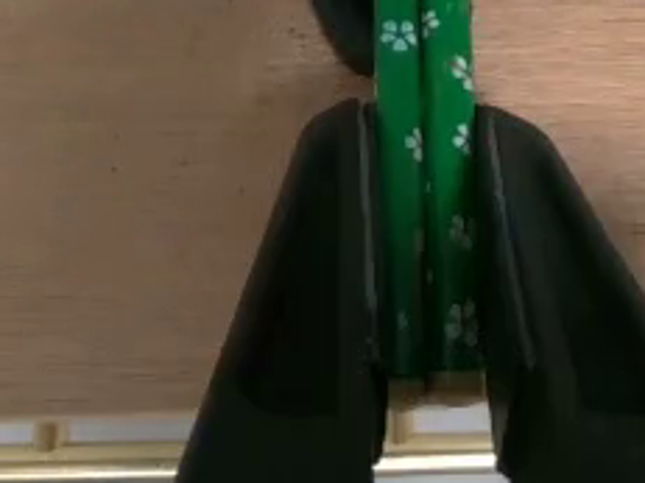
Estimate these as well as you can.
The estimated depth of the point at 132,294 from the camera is 16 cm.
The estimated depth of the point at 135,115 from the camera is 16 cm.
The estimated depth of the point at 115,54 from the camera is 16 cm.
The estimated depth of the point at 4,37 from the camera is 16 cm.
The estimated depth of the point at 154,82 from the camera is 16 cm.
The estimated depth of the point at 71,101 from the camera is 16 cm.
